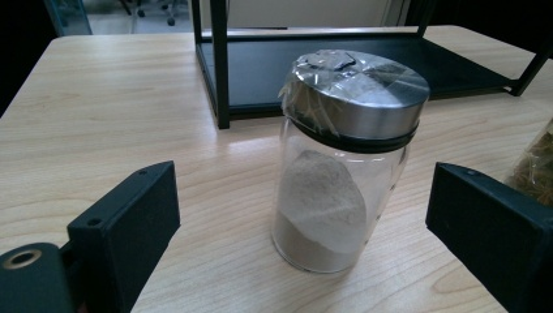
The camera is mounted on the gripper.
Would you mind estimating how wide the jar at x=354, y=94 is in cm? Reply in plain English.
Something like 5 centimetres.

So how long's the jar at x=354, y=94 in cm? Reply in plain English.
Looks like 12 centimetres.

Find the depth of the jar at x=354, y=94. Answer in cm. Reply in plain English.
That's 10 centimetres.

